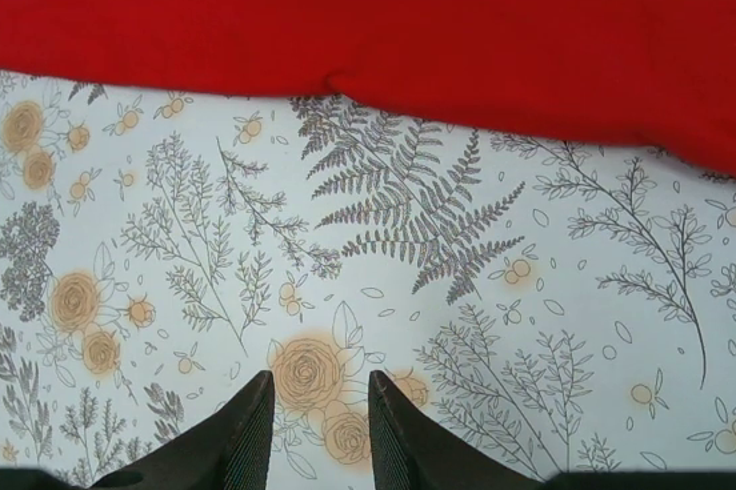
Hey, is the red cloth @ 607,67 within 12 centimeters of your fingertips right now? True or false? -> false
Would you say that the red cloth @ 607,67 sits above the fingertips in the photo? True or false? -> true
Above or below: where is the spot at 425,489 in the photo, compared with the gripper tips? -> below
